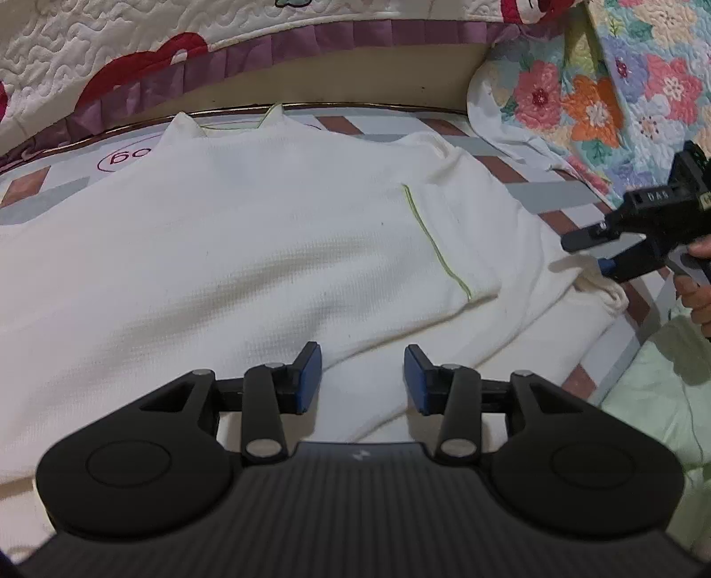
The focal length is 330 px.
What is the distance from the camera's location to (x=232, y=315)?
16.6 centimetres

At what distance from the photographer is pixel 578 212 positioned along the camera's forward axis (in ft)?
1.35

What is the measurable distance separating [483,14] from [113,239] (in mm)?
606

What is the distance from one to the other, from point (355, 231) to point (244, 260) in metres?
0.08

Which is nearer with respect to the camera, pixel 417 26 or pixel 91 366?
pixel 91 366

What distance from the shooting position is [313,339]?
171mm

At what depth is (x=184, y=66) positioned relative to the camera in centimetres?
32.2

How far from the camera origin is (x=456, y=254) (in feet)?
0.81

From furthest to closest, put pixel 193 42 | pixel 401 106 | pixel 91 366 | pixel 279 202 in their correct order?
pixel 401 106, pixel 193 42, pixel 279 202, pixel 91 366

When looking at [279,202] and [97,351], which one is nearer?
[97,351]

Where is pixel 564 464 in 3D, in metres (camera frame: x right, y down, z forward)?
(0.041, 0.038, 0.049)

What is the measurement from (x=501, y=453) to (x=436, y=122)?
552 mm

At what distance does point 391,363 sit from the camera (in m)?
0.18

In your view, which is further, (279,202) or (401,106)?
(401,106)

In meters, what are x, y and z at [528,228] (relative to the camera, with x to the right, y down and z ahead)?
(0.168, -0.046, 0.297)

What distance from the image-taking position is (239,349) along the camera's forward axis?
0.15 meters

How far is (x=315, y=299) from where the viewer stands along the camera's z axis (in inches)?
7.22

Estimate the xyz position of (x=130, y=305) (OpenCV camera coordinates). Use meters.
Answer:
(-0.130, 0.017, 0.156)

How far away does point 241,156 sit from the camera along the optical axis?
0.27m

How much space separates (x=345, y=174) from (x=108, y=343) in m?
0.23

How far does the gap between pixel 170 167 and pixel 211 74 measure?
208 millimetres

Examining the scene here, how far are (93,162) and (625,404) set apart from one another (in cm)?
57.3

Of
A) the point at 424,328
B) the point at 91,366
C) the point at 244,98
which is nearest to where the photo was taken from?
the point at 91,366
